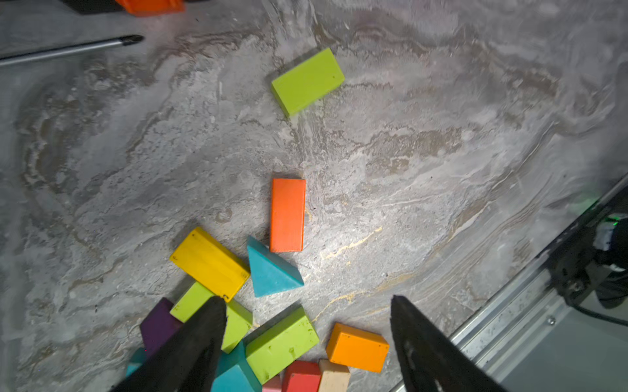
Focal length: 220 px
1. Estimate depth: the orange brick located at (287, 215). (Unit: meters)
0.187 m
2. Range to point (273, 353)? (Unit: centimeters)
19.6 cm
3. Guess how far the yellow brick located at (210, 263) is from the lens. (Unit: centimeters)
18.0 cm
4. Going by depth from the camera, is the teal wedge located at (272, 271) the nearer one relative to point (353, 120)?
Yes
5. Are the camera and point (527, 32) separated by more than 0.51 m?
No
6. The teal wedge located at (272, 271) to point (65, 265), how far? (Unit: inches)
6.3 in
